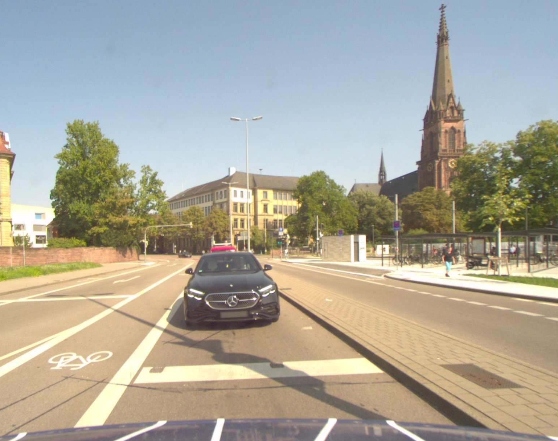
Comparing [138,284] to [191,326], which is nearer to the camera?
[191,326]

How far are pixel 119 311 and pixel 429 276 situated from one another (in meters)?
16.5

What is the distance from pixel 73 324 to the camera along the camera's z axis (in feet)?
22.8

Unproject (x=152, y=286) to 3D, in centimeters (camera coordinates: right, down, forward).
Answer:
(-611, 313, 1469)

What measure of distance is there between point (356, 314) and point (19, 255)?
126 ft

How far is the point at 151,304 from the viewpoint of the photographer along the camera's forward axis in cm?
984

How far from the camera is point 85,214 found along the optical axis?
164ft

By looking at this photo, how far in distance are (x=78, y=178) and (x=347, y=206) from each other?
59195mm

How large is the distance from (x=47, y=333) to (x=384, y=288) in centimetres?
1172

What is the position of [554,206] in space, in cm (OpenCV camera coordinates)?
(3870, -154, 5631)

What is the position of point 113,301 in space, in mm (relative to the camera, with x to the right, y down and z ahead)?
(-5832, 2811, 10526)

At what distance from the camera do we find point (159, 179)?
5192 cm

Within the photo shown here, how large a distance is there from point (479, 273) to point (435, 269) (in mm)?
3391

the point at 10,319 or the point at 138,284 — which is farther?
the point at 138,284

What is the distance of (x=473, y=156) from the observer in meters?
65.5

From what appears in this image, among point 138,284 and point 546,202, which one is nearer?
point 138,284

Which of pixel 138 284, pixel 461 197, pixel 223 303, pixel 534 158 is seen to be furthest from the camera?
pixel 461 197

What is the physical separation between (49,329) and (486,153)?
7445 centimetres

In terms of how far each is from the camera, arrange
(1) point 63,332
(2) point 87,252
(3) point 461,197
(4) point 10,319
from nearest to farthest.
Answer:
1. (1) point 63,332
2. (4) point 10,319
3. (2) point 87,252
4. (3) point 461,197

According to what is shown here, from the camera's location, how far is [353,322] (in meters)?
6.64

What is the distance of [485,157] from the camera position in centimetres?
6715

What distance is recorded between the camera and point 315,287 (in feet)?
43.5

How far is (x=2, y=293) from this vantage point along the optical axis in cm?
1221
